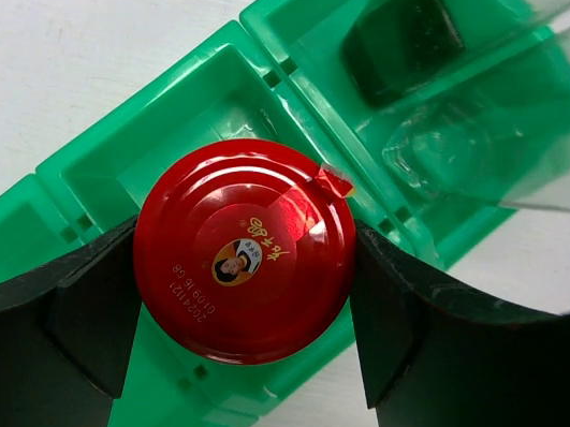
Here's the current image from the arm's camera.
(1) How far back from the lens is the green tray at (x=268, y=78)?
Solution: About 201 mm from the camera.
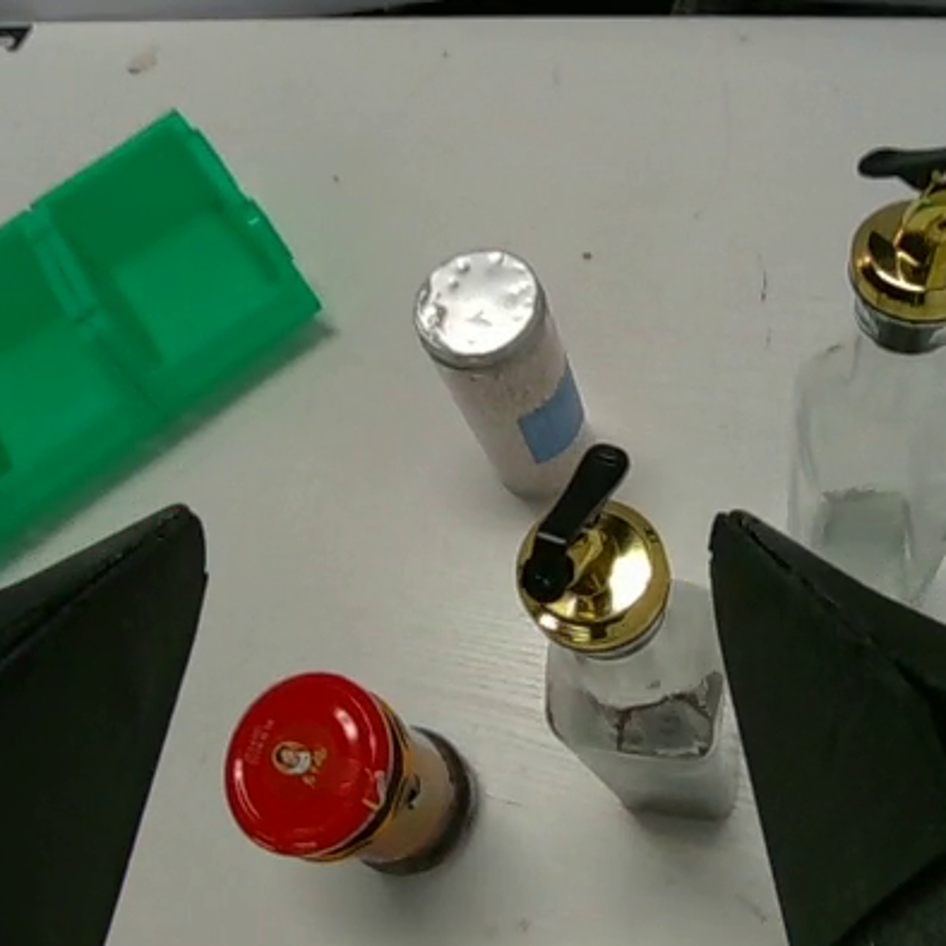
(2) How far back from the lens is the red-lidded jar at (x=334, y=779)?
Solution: About 340 mm from the camera.
